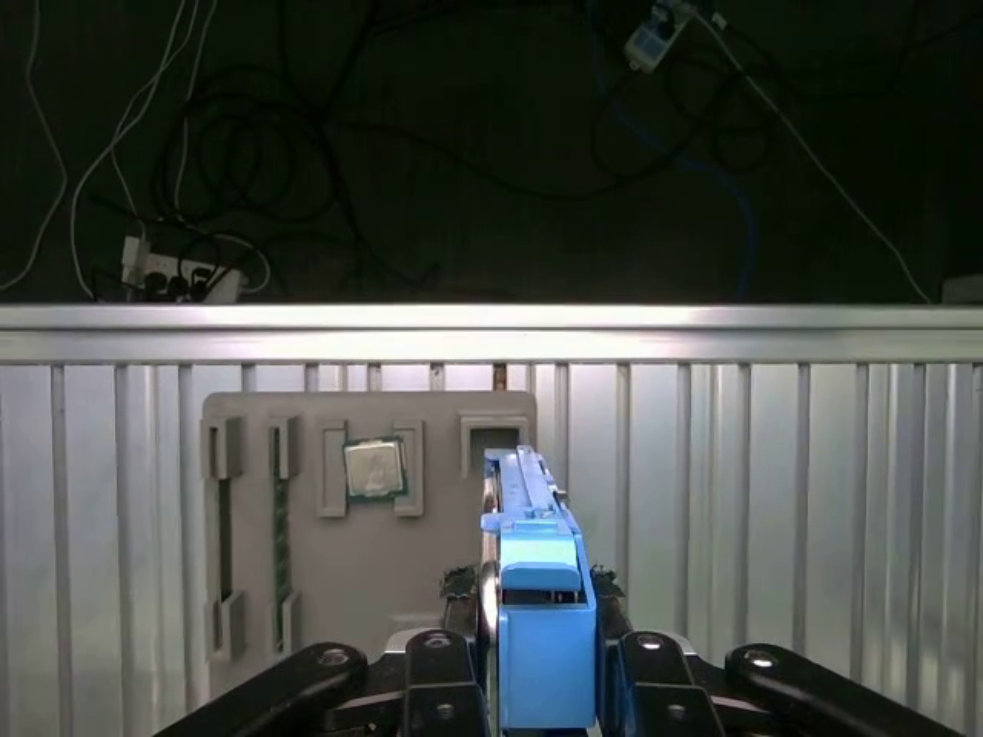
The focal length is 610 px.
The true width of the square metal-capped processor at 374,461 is 1.4 inches.
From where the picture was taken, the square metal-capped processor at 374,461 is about 14.4 inches away.
